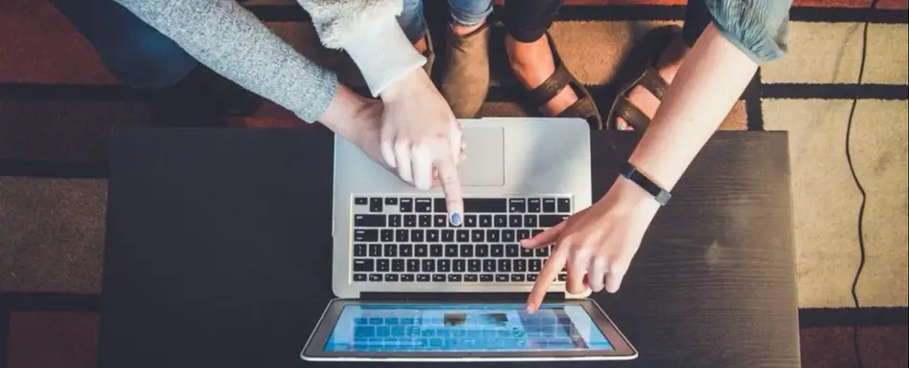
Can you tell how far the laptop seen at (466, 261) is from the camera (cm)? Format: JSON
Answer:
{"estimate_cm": 117.2}
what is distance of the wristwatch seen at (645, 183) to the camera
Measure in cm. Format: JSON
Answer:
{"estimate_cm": 109.5}
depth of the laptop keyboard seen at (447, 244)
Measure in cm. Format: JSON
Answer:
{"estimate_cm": 117.6}
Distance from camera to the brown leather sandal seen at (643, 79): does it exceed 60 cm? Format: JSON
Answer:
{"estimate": true}
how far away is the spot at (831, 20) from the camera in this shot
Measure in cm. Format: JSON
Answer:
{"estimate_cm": 166.7}
